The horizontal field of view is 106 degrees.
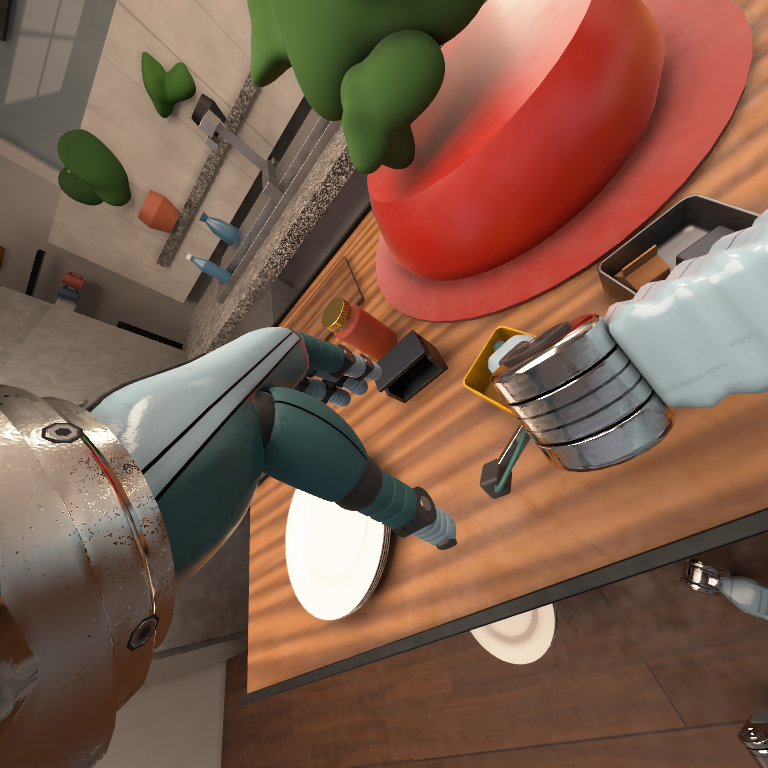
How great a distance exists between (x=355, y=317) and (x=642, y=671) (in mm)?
1279

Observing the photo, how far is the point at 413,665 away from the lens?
125.8 centimetres

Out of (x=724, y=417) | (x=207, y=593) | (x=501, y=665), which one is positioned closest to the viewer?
(x=724, y=417)

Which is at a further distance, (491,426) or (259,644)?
(259,644)

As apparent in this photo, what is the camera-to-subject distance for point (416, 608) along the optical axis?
37.8cm

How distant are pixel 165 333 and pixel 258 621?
3.008 metres

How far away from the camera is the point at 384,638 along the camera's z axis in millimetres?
394

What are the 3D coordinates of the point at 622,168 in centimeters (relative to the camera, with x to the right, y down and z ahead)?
(30.8, -27.8, 37.3)

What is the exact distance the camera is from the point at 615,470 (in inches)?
11.39

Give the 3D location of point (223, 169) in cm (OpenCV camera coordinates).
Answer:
(-105.7, -141.3, 190.3)

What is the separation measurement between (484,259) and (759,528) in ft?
1.278

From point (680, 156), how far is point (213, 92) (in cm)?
233.0

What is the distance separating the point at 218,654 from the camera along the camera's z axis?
5.656 feet

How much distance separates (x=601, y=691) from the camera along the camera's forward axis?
2.865 feet

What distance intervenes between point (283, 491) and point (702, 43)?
974mm

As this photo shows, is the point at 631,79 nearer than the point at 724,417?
No

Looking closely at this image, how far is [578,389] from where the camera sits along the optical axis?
0.458 feet

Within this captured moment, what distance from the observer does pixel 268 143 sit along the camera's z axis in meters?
1.871

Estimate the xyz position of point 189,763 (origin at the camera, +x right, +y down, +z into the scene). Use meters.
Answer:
(-1.182, 2.307, 1.756)

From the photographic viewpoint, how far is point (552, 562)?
0.981 feet

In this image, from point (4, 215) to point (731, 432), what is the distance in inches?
134.47

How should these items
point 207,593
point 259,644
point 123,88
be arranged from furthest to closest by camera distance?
point 123,88
point 207,593
point 259,644
